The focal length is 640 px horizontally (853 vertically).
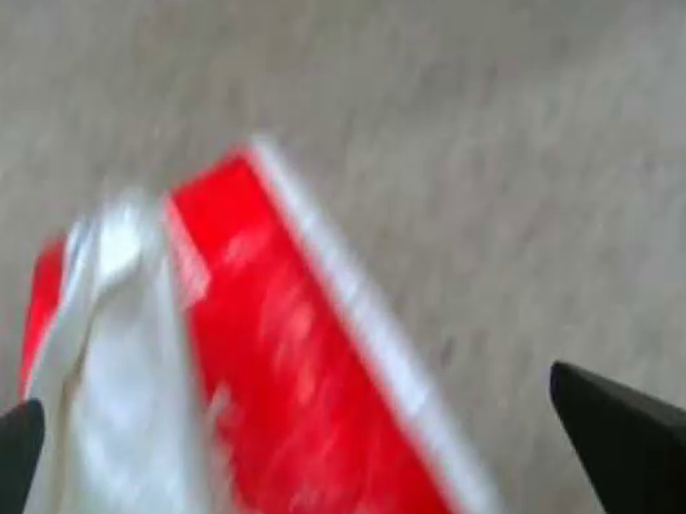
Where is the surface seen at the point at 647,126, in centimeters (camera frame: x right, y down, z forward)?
(9.0, -2.9, 21.0)

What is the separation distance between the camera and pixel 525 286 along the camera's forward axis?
0.180 meters

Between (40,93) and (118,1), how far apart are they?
3.8cm

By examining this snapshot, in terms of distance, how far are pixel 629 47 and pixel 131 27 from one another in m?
0.160

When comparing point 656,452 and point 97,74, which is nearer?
point 656,452

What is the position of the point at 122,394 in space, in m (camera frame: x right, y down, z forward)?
(-0.046, 0.022, 0.129)

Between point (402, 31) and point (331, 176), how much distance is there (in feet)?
0.172

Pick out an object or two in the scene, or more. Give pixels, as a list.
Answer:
- crumpled red-and-white wrapper (302,477)

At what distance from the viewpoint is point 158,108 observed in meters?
0.191

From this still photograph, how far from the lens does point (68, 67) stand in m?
0.195

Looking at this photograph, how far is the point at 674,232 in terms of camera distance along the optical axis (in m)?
0.193

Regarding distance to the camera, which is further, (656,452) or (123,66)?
(123,66)

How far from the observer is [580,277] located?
0.183m

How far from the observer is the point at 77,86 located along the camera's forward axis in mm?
192

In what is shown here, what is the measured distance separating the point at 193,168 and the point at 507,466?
0.338 feet

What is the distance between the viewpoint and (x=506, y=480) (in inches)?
6.08

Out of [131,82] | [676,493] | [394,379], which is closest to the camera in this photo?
[676,493]

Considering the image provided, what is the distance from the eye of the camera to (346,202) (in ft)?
0.604
